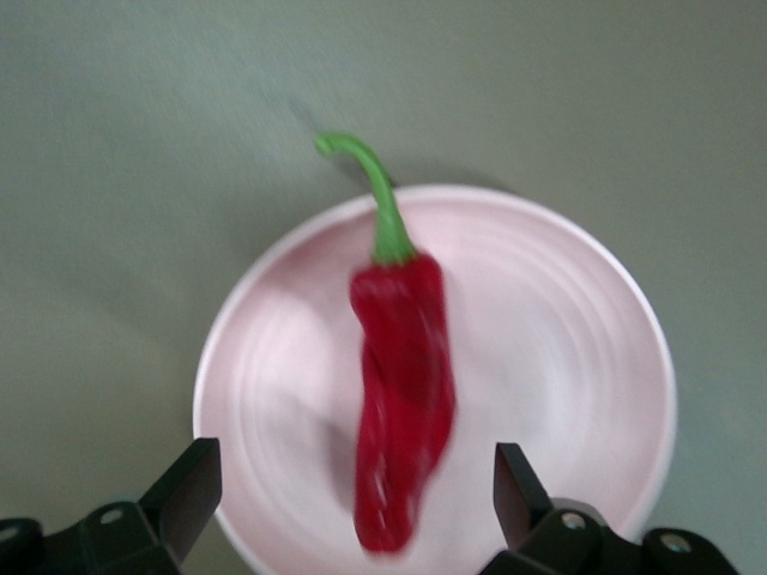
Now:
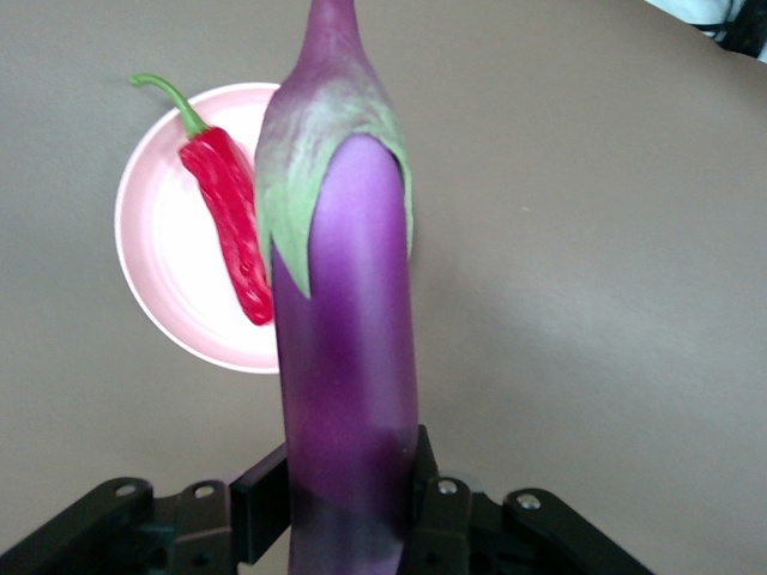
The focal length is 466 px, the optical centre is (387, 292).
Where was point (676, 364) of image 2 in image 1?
out of view
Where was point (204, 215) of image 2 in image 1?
[341, 356]
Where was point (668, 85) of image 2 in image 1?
out of view
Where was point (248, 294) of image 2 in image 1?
[380, 514]
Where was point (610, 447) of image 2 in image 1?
out of view
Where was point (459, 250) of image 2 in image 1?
[685, 507]
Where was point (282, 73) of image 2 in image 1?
[539, 170]
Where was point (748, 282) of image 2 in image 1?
out of view
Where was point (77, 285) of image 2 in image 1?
[112, 390]
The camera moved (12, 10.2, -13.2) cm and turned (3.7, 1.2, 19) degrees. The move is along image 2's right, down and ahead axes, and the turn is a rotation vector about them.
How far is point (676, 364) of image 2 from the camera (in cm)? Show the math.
Match in image 1: out of view, so can't triangulate
Estimated depth ≈ 39.4 cm
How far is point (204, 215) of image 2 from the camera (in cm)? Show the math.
Match in image 1: (341, 356)
Lens distortion: small
Corrected for the turn = (341, 356) rotated by (-3.7, -1.2, -19) degrees = (359, 400)
Parallax in y = 400 − 215 = 185 px
Pixels from centre = 400 − 292 = 108 px
Depth = (focal length × move down − pixels from centre × move ahead) / parallax = (466 × 10.2 − 108 × (-13.2)) / 185 = (4753.2 − (-1425.6)) / 185 = 6178.8 / 185 = 33.4 cm
